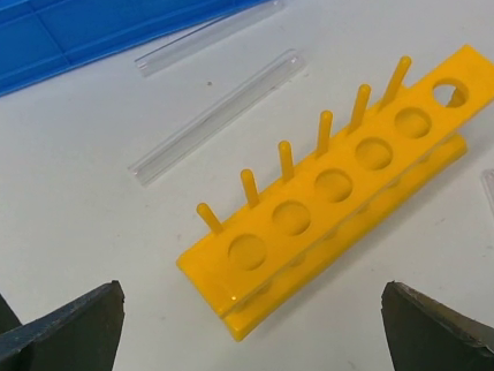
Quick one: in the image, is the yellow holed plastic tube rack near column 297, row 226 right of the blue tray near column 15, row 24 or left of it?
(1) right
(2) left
(1)
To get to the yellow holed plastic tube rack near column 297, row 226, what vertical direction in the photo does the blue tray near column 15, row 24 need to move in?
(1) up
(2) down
(2)
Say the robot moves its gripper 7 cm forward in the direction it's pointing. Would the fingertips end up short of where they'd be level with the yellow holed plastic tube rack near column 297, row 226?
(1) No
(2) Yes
(2)
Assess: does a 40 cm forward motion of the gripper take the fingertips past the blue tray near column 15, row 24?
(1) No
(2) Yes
(2)
